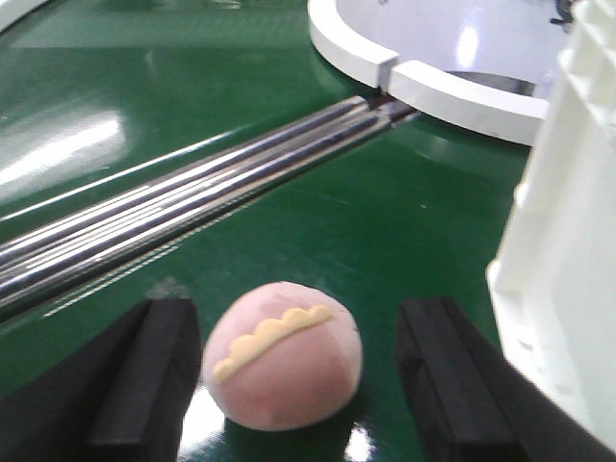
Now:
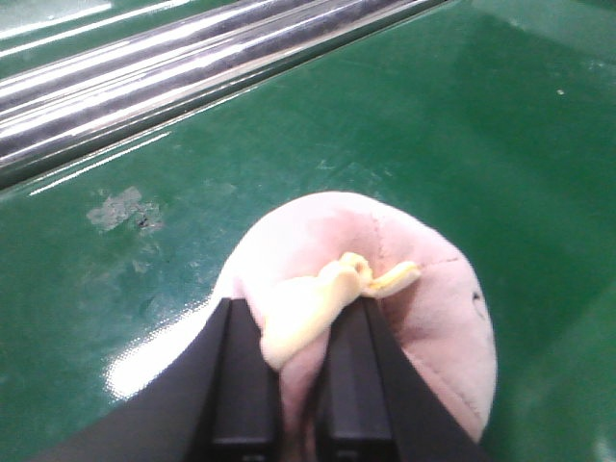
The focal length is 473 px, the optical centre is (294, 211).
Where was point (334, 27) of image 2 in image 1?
[288, 165]
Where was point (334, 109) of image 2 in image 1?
[288, 221]
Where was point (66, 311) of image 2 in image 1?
hidden
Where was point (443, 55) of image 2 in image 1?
[356, 183]
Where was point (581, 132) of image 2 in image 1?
[432, 230]
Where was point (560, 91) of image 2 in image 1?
[423, 206]
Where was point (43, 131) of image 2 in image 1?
[110, 243]
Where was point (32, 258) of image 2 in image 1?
[115, 320]
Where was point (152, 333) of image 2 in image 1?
hidden
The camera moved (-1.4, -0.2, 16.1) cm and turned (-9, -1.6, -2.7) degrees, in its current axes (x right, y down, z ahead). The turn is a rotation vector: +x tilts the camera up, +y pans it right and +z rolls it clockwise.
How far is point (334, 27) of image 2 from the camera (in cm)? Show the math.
Match in image 1: (288, 165)
Lens distortion: small
Without the rotation = (288, 165) rotated by (9, 1.6, 2.7) degrees = (305, 88)
Disparity in y = 88 - 27 = 61 px
Pixels from centre = 88 - 211 = -123 px
Depth = (focal length * move down - pixels from centre * move ahead) / disparity = (473 * (-0.2) - (-123) * 16.1) / 61 = (-94.6 - (-1980.3)) / 61 = 1885.7 / 61 = 30.9 cm
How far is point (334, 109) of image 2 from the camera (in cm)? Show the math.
Match in image 1: (288, 221)
Lens distortion: small
Without the rotation = (288, 221) rotated by (9, 1.6, 2.7) degrees = (303, 146)
Disparity in y = 146 - 109 = 37 px
Pixels from centre = 146 - 211 = -65 px
Depth = (focal length * move down - pixels from centre * move ahead) / disparity = (473 * (-0.2) - (-65) * 16.1) / 37 = (-94.6 - (-1046.5)) / 37 = 951.9 / 37 = 25.7 cm
